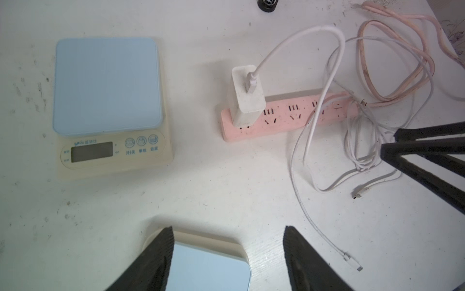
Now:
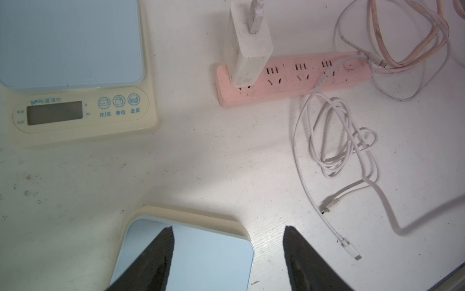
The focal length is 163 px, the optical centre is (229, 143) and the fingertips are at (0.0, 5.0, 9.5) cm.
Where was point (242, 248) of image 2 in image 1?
[240, 269]
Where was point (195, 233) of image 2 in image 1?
[200, 254]
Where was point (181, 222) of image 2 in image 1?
[188, 244]
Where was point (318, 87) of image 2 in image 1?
[309, 125]
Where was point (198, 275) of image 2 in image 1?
out of view
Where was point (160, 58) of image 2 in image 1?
[174, 101]
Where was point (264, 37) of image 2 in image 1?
[259, 96]
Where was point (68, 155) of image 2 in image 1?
[99, 184]
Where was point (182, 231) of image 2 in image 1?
[189, 251]
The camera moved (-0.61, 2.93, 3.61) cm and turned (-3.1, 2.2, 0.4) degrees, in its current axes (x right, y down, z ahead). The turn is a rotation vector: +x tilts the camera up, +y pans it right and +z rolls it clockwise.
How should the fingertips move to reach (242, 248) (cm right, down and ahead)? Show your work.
In image 1: (240, 269)
Lens distortion: small
Corrected for the turn = (240, 269) rotated by (3.1, -2.2, -0.4) degrees = (234, 255)
Shift in x = 234 − 242 = -8 px, too small to triangulate
Depth ≈ 16.4 cm
Right of the camera ≈ 1.2 cm
Down from the camera ≈ 9.9 cm
Offset = (right, down, depth) − fingertips = (1.2, 9.9, 16.4) − (0.0, 5.0, 9.5) = (1.2, 4.9, 6.9) cm
If I closed now, would that point be between the fingertips? no
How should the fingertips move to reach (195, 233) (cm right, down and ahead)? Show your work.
In image 1: (200, 254)
Lens distortion: small, but non-square pixels can throw off triangulation
Depth ≈ 15.8 cm
Right of the camera ≈ -3.3 cm
Down from the camera ≈ 8.2 cm
Offset = (right, down, depth) − fingertips = (-3.3, 8.2, 15.8) − (0.0, 5.0, 9.5) = (-3.3, 3.2, 6.3) cm
If I closed now, would that point be between the fingertips? no
